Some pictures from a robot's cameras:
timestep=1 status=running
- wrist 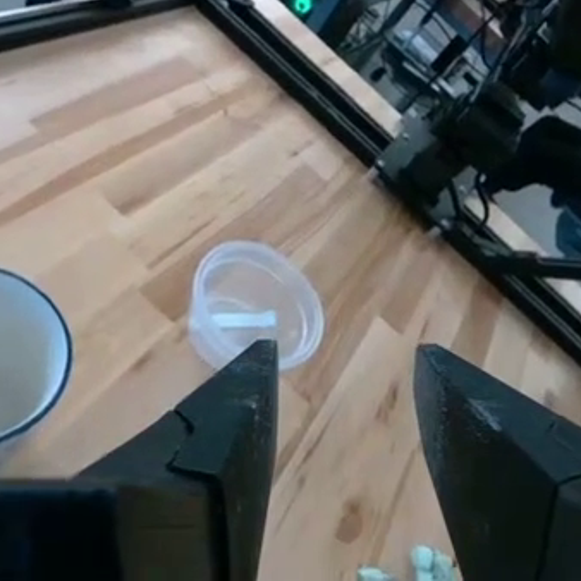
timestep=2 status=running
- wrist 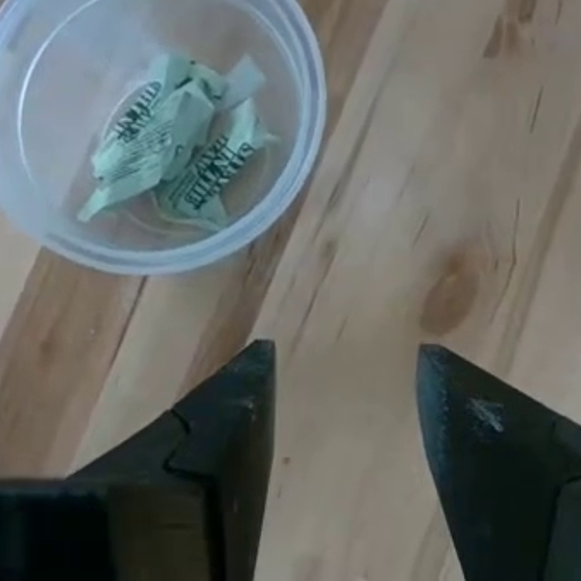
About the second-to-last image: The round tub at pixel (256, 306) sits 37cm from the gripper's fingertips.
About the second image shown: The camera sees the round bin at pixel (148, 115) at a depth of 21cm.
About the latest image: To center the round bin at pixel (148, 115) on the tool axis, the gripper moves 7cm left and 4cm up.
